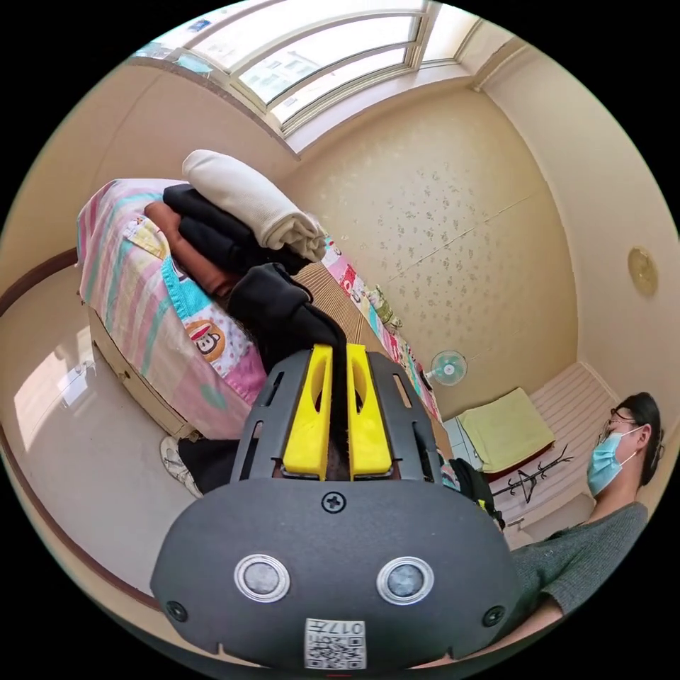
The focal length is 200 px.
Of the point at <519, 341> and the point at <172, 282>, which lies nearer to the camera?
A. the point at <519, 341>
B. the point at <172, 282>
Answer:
B
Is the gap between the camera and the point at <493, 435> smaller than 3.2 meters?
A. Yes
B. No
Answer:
A
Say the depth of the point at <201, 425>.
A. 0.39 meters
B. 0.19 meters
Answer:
A
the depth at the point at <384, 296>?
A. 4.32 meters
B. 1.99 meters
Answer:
B
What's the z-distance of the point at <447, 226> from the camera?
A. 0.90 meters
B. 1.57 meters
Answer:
B
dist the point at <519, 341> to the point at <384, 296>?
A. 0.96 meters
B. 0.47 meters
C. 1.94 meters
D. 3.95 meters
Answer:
C
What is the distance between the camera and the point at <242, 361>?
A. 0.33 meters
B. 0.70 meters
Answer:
A
